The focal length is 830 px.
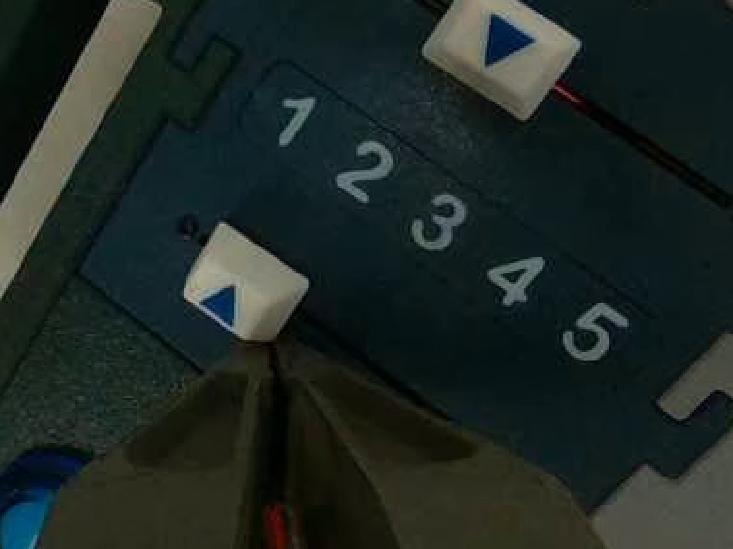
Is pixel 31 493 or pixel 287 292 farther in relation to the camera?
pixel 31 493

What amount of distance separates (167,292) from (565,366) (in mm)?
70

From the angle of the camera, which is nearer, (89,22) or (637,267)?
(637,267)

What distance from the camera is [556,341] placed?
0.142 meters

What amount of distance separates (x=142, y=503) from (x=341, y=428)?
29 mm

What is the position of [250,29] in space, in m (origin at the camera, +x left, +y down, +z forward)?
(0.020, -0.041, 0.136)

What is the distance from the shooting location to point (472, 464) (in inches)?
3.59

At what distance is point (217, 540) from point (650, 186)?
9.0 centimetres

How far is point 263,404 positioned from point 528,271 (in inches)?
1.99

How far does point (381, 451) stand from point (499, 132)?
2.40 inches

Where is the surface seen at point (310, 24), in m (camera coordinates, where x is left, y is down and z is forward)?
(0.009, -0.041, 0.134)

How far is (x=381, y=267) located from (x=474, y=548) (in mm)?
72

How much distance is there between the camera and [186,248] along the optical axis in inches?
5.84

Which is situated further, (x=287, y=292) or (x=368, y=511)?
(x=287, y=292)

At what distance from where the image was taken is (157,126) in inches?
5.63

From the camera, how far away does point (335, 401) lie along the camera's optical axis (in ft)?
0.361

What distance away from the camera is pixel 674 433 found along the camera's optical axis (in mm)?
144

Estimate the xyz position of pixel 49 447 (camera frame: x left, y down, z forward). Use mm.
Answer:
(66, 36, 165)

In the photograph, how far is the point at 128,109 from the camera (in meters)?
0.143

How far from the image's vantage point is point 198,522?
77mm

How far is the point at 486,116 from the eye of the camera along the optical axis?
13.4 cm

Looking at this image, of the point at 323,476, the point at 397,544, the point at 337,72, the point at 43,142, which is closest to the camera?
the point at 397,544

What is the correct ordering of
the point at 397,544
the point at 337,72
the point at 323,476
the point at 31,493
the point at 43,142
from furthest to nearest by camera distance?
the point at 43,142 → the point at 31,493 → the point at 337,72 → the point at 323,476 → the point at 397,544
